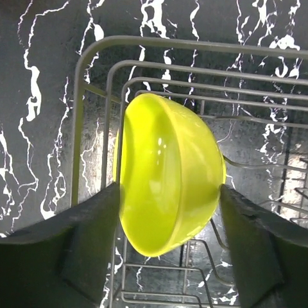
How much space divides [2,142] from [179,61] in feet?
0.64

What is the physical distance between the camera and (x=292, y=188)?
0.830ft

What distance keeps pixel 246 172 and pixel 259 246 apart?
18.1 cm

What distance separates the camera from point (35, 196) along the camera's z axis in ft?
0.88

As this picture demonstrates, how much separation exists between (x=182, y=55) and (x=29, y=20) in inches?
5.83

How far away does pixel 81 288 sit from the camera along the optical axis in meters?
0.09

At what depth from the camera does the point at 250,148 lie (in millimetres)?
250

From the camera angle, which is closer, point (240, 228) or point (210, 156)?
point (240, 228)

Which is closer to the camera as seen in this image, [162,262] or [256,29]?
[256,29]

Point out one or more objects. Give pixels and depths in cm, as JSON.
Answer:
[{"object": "yellow-green bowl", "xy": [164, 154], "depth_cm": 21.4}]

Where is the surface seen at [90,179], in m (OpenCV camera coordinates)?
(-0.064, 0.027, 0.263)

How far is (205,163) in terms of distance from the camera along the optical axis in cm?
14.1

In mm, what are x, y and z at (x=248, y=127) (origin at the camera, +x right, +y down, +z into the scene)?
(96, -27, 247)

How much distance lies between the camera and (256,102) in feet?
0.79

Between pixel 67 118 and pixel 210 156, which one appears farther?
pixel 67 118

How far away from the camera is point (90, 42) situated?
24.5 centimetres

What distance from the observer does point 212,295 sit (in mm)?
274
